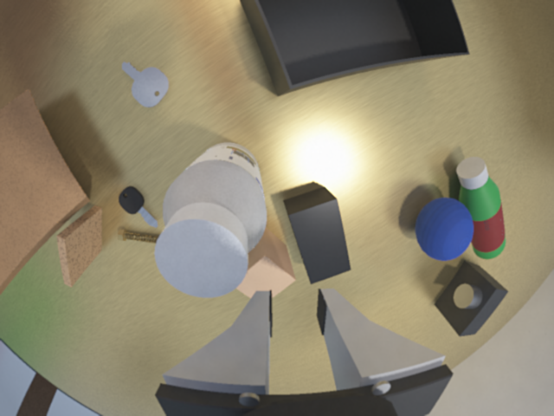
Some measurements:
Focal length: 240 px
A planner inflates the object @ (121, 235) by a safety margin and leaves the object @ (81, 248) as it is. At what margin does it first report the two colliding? 2 centimeters.
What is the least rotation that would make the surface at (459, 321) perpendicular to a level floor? 0 degrees.
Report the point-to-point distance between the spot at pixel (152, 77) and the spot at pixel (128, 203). 10 centimeters.
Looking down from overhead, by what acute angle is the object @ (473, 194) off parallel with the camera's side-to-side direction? 48 degrees.
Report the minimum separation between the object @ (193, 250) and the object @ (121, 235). 5 centimeters.
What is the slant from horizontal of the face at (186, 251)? 0 degrees.
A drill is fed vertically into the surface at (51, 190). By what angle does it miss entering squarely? 42 degrees.
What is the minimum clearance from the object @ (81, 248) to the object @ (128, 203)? 2 centimeters.
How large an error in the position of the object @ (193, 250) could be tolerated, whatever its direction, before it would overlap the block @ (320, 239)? 2 centimeters.
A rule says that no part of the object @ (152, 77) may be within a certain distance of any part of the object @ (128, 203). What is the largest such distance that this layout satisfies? 6 centimeters.
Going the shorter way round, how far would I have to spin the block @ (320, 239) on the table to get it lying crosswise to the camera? 73 degrees.
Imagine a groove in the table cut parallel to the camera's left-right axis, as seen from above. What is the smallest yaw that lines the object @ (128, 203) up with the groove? 50 degrees.
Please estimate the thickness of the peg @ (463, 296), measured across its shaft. 3 centimeters.
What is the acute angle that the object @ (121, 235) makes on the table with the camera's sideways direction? 9 degrees.
